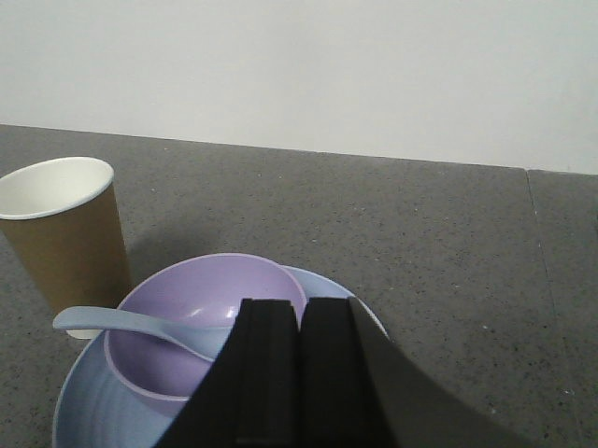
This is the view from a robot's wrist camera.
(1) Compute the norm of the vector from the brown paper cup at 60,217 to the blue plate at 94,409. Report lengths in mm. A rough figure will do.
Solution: 131 mm
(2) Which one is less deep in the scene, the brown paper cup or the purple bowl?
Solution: the brown paper cup
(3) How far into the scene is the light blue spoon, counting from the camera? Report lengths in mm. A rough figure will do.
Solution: 343 mm
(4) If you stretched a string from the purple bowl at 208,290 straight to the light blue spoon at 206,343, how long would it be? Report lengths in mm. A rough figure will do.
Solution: 46 mm
